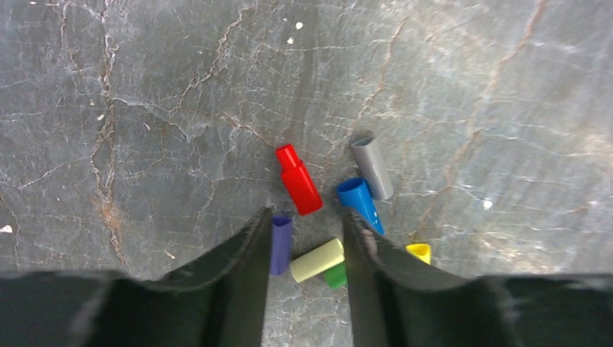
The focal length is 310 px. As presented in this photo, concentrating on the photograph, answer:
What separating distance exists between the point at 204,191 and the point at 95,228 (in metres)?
0.063

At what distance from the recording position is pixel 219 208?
16.3 centimetres

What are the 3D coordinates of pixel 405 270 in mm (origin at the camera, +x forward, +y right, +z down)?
(76, 23, 23)

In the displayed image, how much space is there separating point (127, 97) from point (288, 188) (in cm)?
8.6

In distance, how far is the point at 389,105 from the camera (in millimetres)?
148

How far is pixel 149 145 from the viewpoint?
0.497ft

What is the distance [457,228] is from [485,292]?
0.151m

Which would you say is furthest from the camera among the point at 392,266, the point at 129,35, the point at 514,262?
the point at 514,262

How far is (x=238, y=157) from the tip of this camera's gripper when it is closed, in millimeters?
44

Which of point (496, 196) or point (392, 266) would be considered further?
point (496, 196)

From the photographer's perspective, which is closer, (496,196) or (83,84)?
(83,84)

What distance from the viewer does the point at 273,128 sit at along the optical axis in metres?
0.150

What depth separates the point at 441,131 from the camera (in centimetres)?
15.3

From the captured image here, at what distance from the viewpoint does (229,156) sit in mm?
154

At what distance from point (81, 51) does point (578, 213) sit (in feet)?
0.860

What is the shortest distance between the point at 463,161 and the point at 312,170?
0.077m

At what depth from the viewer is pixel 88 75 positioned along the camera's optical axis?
5.52 inches

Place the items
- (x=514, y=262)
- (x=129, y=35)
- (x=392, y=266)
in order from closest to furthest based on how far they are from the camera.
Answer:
(x=392, y=266) < (x=129, y=35) < (x=514, y=262)

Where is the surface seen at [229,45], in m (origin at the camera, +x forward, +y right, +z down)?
(0.138, -0.036, -0.057)

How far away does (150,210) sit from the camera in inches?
6.41

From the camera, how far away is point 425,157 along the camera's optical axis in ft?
0.516

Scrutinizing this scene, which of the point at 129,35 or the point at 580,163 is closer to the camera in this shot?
the point at 129,35

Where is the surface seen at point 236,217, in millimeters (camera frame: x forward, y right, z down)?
(165, -39, 23)

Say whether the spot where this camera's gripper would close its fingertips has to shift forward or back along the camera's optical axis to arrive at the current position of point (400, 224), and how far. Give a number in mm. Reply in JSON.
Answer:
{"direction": "forward", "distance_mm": 20}

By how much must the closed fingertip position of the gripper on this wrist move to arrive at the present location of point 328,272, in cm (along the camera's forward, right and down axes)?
(2.2, 1.1, 3.5)

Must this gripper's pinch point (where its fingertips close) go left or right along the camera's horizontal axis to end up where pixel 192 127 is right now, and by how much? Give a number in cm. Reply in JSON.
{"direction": "left", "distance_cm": 5.5}

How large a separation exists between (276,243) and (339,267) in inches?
1.47
